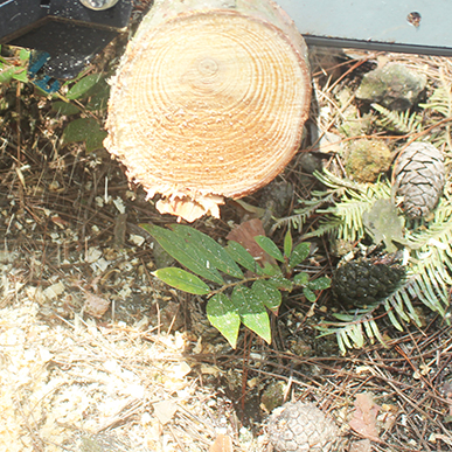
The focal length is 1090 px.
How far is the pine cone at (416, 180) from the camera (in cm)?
54.1
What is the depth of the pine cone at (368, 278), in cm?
52.0
